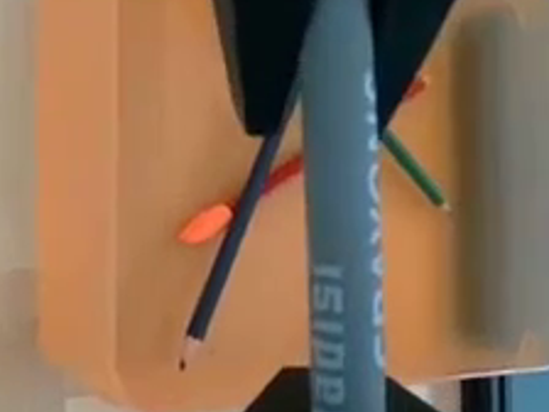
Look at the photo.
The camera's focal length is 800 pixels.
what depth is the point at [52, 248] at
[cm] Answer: It's about 27.7 cm away.
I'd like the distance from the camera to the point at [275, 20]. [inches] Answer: About 3.4 in.
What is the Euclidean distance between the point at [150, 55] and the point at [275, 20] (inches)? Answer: Best guess: 9.8 in.
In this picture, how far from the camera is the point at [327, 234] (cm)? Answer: Roughly 8.6 cm.
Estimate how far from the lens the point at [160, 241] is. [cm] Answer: Roughly 32.3 cm.
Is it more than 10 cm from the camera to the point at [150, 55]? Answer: yes
